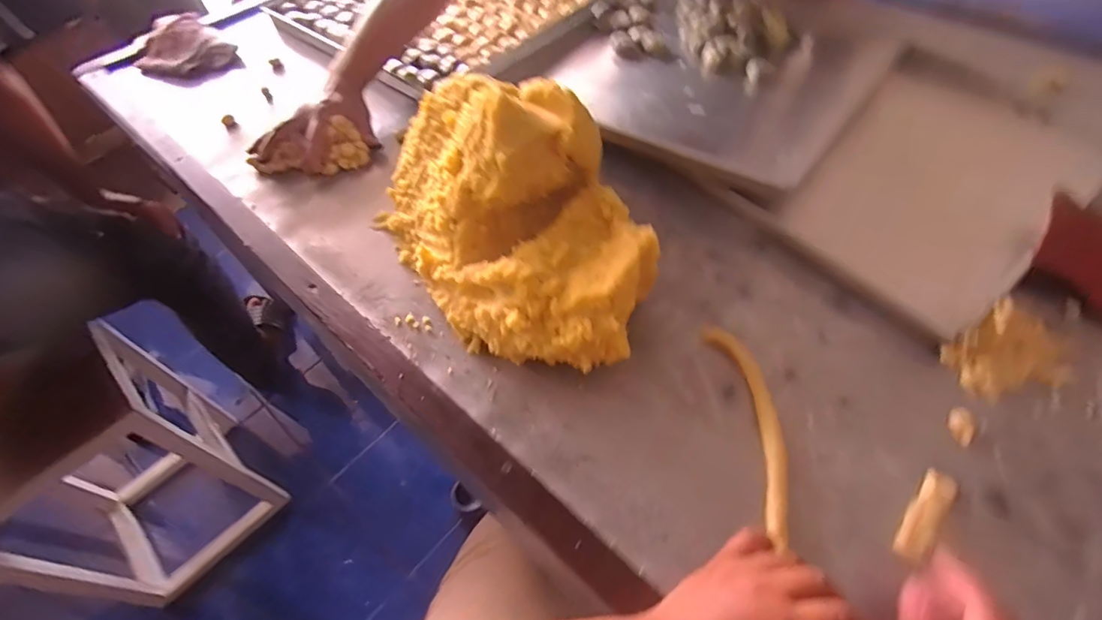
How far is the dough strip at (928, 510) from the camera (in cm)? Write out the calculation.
Edge pixels: (944, 473), (905, 559)
Actual span ≈ 8.3 cm
Apparent span = √((944 - 905)² + (559 - 473)²) = 94 px
Focal length ≈ 510 px
Depth = focal length · actual span / apparent span = 510 · 8.3 / 94 = 45.0 cm
